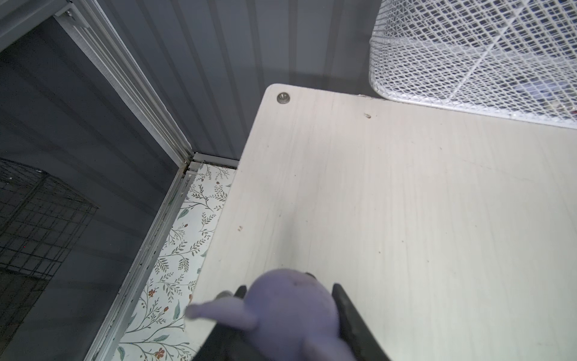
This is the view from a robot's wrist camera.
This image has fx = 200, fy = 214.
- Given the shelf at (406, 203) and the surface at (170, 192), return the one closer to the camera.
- the shelf at (406, 203)
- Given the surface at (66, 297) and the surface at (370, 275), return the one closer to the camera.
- the surface at (370, 275)
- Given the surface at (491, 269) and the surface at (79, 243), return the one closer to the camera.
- the surface at (491, 269)
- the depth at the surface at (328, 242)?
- around 13.3 centimetres
